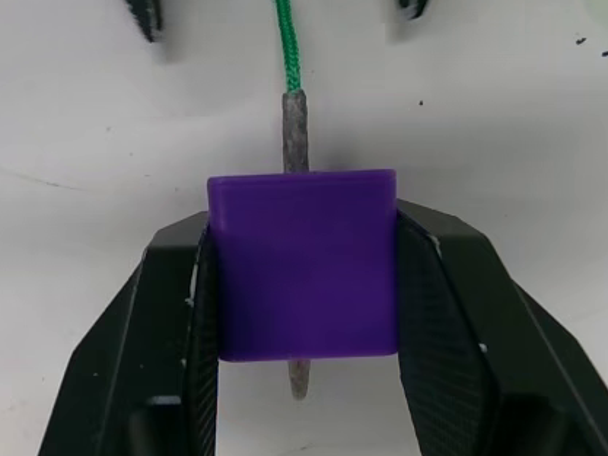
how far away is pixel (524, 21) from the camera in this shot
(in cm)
11.9
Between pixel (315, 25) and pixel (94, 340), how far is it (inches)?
3.0
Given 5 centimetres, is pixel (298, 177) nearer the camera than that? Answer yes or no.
No
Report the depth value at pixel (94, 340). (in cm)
6.5
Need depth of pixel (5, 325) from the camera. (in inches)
4.1
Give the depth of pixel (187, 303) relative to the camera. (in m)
0.068
